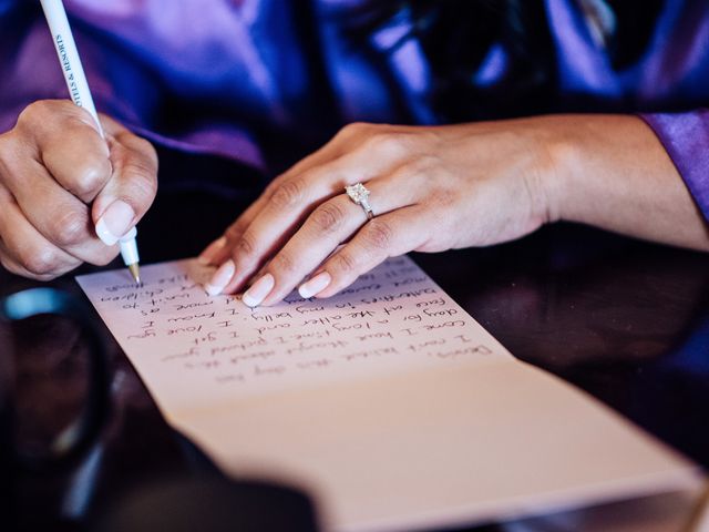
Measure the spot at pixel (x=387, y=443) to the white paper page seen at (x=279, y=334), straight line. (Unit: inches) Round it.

4 in

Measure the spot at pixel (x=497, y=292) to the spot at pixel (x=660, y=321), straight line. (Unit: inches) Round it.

3 in

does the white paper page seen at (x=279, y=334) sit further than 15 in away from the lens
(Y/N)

Y

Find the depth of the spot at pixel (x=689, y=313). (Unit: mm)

541 mm

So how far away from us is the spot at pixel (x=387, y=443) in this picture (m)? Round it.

0.44 m

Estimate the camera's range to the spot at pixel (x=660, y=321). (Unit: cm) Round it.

53 cm

